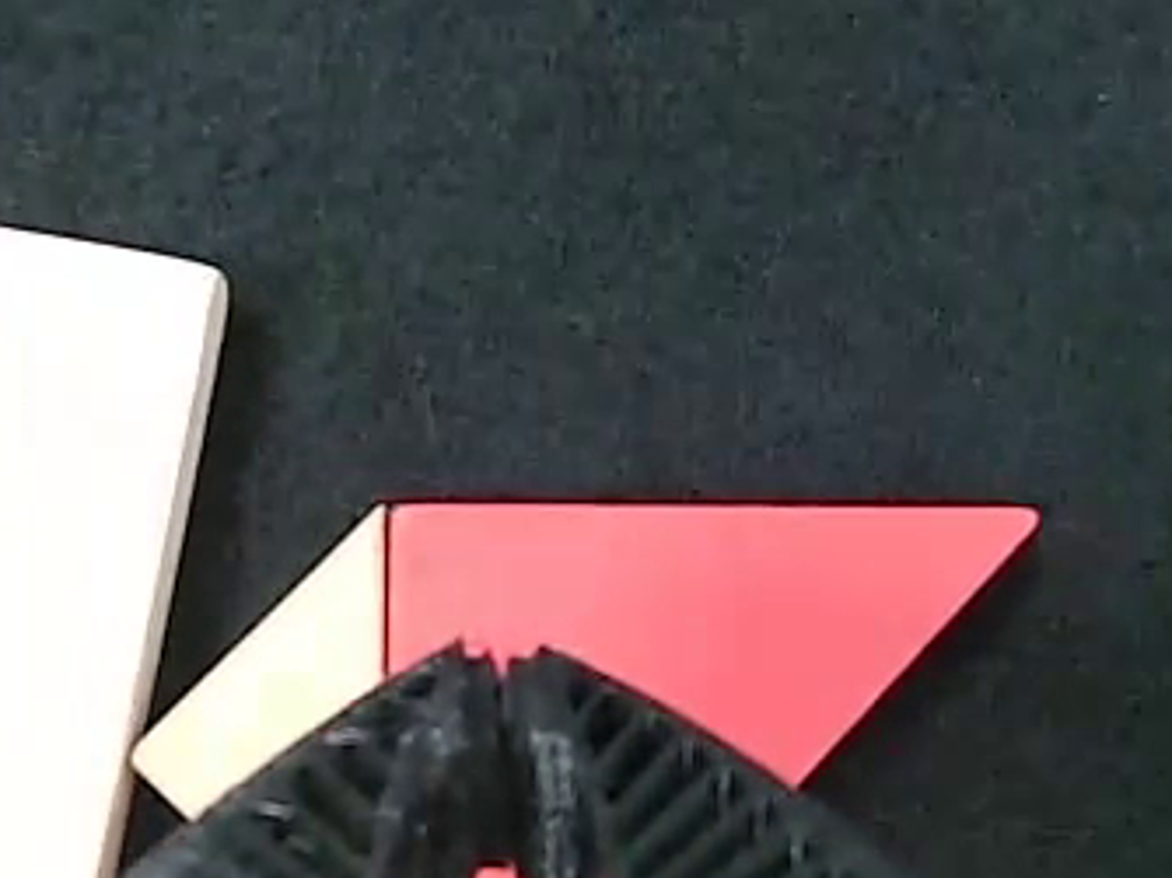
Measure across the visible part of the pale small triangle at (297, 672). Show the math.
Real size ≈ 3.0 cm
Edge pixels: (171, 799), (384, 586)
Size in pixels = sqrt((384 - 171)^2 + (799 - 586)^2) = 301 px
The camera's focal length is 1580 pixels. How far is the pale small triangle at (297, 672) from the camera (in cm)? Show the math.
Distance = focal length * real size / size in pixels = 1580 * 3.0 / 301 = 15.7 cm
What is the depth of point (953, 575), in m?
0.168
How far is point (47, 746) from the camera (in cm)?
15.9
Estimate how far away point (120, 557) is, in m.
0.162
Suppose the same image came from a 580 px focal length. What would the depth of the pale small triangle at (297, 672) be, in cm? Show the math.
Distance = focal length * real size / size in pixels = 580 * 3.0 / 301 = 5.8 cm
